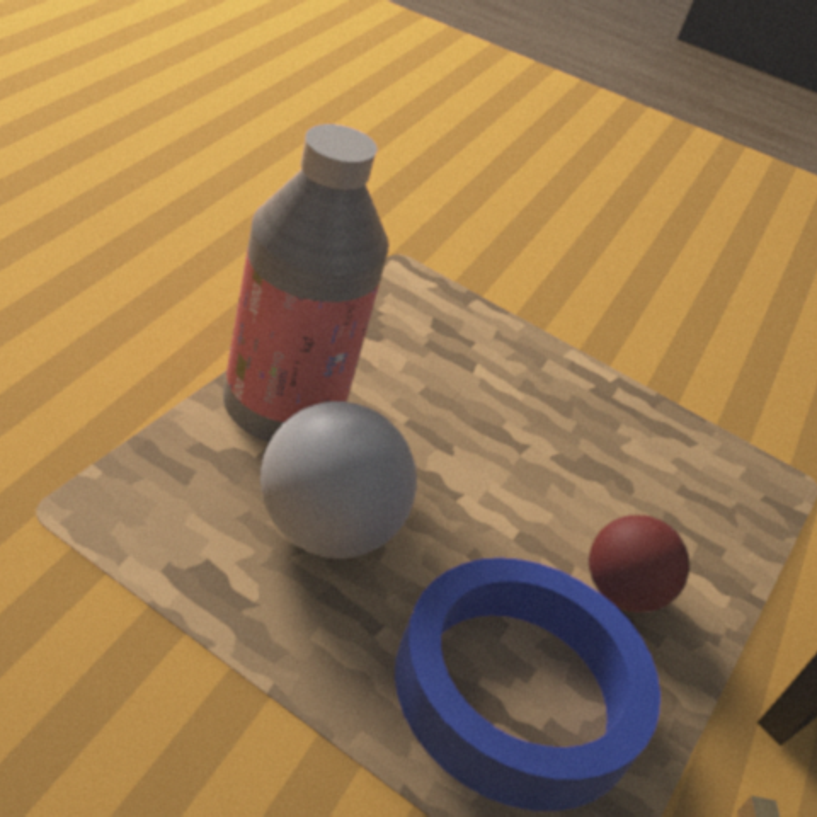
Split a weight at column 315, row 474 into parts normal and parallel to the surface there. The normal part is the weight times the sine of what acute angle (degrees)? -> 41
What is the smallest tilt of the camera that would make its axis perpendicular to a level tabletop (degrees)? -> 50
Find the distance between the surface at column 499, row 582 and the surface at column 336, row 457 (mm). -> 89
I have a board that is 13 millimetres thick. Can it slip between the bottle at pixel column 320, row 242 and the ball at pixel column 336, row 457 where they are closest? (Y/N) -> Y
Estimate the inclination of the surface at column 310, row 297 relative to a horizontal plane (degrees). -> 89
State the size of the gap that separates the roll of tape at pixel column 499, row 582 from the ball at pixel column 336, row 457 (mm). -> 25
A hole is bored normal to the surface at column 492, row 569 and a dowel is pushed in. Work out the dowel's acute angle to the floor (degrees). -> 90
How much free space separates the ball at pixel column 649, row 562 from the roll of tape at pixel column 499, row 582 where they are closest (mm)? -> 11
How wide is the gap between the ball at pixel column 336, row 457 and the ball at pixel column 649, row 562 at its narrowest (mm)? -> 83
